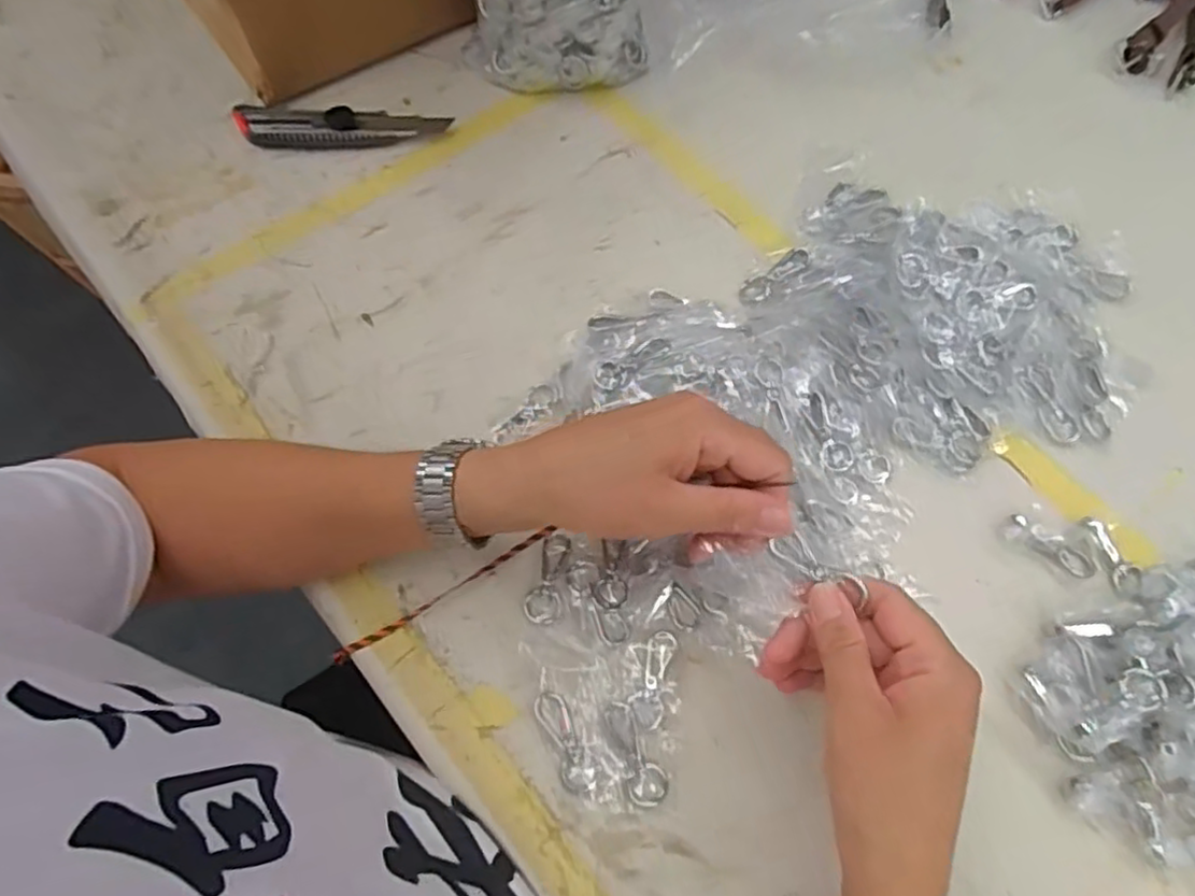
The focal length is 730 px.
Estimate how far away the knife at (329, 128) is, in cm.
58.7
